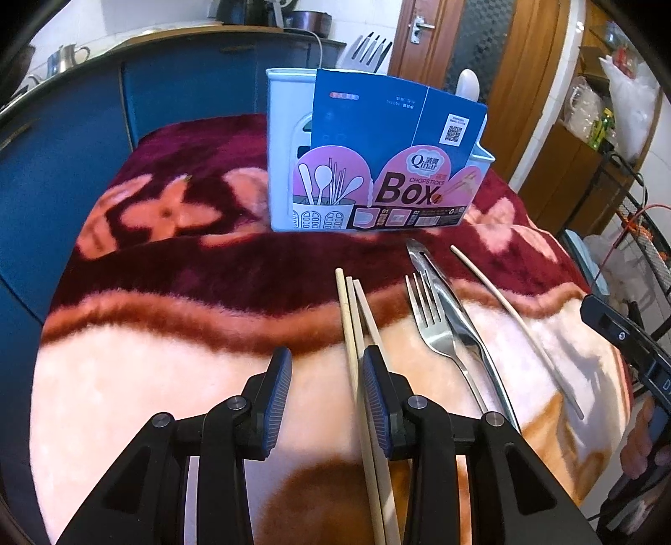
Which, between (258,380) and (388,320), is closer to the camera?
(258,380)

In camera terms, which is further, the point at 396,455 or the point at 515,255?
the point at 515,255

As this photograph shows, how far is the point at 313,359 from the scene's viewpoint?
0.426 ft

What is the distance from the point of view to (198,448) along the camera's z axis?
2.47 inches

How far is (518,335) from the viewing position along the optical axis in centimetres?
15.4

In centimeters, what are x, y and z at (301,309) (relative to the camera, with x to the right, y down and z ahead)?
(-1.6, 1.3, 14.5)

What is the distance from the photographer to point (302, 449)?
10.2cm

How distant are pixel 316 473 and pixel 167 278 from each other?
0.143m

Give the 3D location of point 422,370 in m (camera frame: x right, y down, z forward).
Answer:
(0.051, 0.046, 0.133)

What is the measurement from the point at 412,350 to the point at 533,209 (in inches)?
51.89

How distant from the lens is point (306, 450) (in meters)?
0.102

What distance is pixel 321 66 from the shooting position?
0.902 meters

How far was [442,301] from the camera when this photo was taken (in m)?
0.161

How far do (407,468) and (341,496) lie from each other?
0.035 m

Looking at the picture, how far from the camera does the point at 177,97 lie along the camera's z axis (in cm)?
39.8

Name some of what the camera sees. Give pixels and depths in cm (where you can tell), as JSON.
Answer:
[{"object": "knife", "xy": [457, 306], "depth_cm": 16.0}, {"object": "fork", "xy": [369, 46]}, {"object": "single chopstick", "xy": [524, 324], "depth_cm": 15.8}, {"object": "white utensil box", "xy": [289, 147], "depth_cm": 13.9}]

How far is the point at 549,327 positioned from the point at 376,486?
192 mm

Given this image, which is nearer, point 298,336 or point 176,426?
point 176,426
